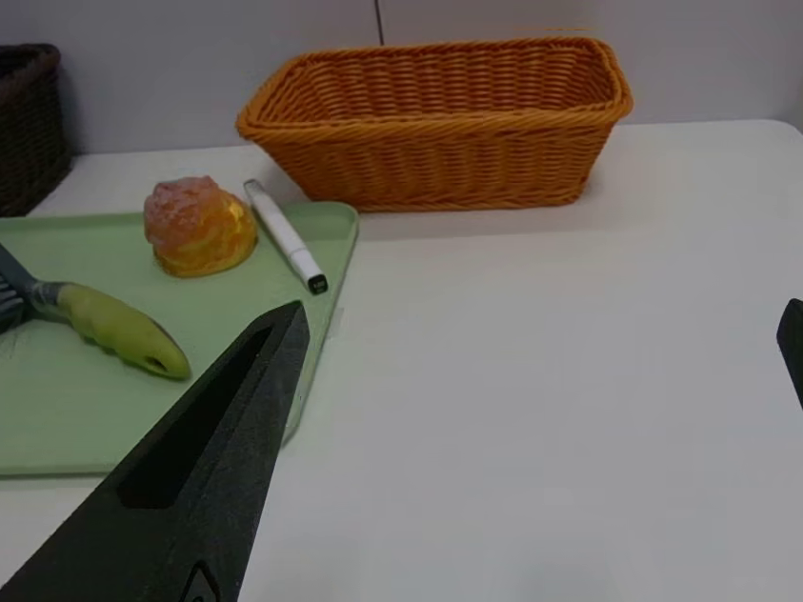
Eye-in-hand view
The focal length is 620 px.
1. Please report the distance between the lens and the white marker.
Approx. 0.447 m
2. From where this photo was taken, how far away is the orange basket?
Approx. 0.427 m
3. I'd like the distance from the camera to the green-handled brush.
Approx. 0.371 m
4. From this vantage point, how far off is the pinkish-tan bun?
Approx. 0.428 m
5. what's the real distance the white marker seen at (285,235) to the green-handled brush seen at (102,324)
Approx. 0.133 m
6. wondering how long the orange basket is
Approx. 0.266 m
